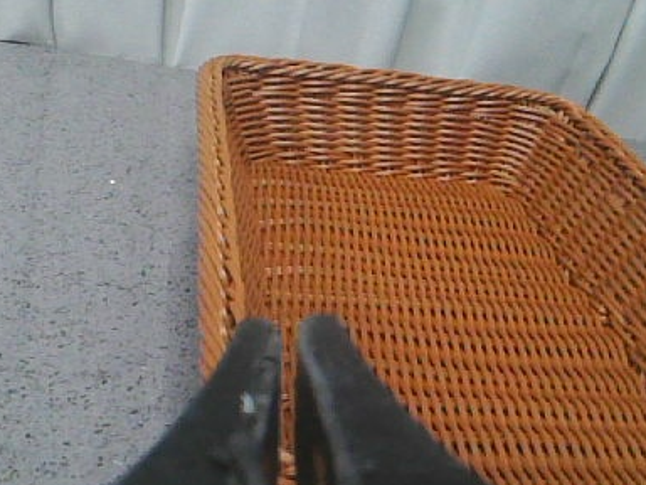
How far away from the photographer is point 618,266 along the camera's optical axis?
0.427m

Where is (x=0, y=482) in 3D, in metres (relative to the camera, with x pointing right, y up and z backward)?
(-0.107, -0.079, -0.280)

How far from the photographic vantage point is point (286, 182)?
47.5 centimetres

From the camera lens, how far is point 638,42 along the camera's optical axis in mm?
641

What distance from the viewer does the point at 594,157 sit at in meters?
0.477

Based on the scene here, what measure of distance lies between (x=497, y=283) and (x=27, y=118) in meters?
0.300

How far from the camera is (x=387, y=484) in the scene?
0.237 ft

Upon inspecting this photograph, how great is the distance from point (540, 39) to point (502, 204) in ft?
0.607

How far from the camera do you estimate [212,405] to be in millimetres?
87

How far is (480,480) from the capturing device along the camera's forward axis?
0.075 metres

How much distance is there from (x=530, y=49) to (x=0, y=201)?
40.6 centimetres

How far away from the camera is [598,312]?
42.3cm

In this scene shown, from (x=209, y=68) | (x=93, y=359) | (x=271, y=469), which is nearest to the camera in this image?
(x=271, y=469)

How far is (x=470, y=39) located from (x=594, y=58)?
9.7 centimetres

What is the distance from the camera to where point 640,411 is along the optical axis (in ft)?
1.197

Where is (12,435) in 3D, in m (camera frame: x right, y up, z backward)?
(-0.110, -0.068, -0.298)

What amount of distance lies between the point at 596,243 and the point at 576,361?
88 mm

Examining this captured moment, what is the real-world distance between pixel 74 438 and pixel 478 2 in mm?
458

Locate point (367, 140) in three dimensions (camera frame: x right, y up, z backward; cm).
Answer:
(2.7, 6.3, -50.7)

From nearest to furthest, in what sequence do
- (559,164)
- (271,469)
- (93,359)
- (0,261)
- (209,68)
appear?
(271,469)
(93,359)
(0,261)
(209,68)
(559,164)

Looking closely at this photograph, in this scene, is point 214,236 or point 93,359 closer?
point 214,236

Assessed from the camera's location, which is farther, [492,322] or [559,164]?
[559,164]

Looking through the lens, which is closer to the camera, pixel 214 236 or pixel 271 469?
pixel 271 469
